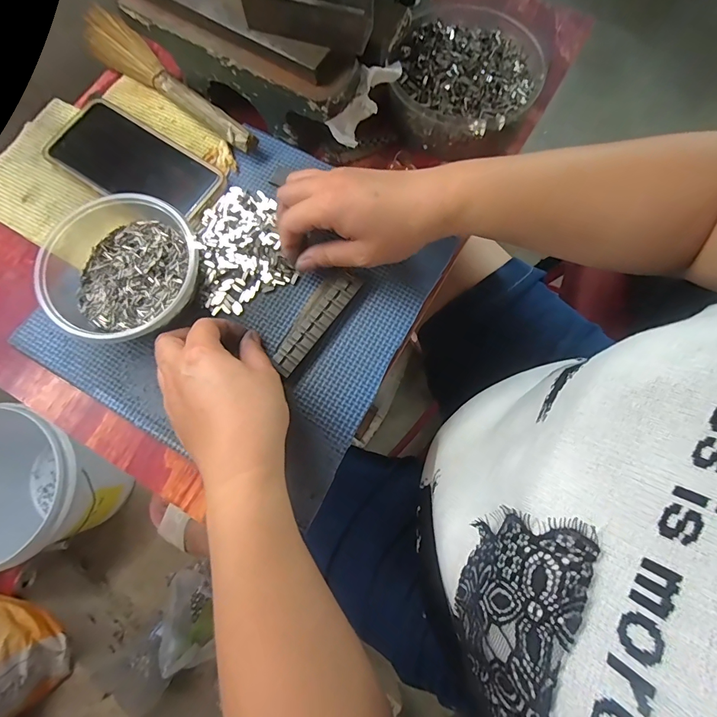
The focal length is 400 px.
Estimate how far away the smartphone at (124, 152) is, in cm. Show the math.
Edge pixels: (68, 126), (203, 210)
Physical span parallel to the image plane ≈ 14.0 cm
Span in pixels = √((203 - 68)² + (210 - 126)²) = 159 px
Distance from the camera = focal length · physical span / span in pixels = 400 · 14.0 / 159 = 35.2 cm
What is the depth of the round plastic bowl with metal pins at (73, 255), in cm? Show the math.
Edge pixels: (33, 266), (198, 266)
Physical span parallel to the image plane ≈ 12.7 cm
Span in pixels = 198 - 33 = 165 px
Distance from the camera = focal length · physical span / span in pixels = 400 · 12.7 / 165 = 30.8 cm
